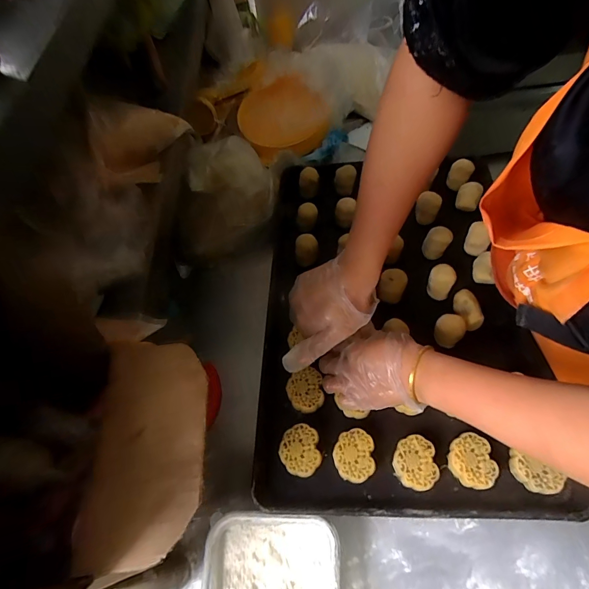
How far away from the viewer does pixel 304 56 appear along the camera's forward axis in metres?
0.846

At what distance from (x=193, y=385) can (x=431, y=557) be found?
1.333 feet

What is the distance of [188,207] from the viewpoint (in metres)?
0.690

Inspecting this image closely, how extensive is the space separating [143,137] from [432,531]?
2.212ft

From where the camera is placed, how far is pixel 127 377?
0.290 metres

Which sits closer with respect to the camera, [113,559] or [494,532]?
[113,559]

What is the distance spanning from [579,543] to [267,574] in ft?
1.277

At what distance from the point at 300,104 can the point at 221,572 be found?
2.628 ft

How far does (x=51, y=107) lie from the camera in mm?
384

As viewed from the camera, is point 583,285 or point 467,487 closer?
point 583,285

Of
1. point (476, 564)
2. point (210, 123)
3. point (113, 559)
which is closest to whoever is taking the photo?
point (113, 559)

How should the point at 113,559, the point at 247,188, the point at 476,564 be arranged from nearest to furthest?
1. the point at 113,559
2. the point at 476,564
3. the point at 247,188

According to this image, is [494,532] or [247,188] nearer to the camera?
[494,532]

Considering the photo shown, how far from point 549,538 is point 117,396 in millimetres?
536

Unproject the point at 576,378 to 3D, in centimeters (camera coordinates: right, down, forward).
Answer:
(33.7, 9.9, 42.3)

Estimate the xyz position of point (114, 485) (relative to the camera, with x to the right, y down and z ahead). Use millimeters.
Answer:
(-117, 124, 258)

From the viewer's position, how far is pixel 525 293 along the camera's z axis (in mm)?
443

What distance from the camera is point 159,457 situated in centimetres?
26.4

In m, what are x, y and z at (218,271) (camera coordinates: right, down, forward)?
(-0.146, -0.049, 0.728)

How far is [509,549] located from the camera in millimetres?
463

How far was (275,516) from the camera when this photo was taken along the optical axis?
46.6cm

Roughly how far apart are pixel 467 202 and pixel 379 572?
57.7 centimetres

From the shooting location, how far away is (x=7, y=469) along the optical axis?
32.9 centimetres
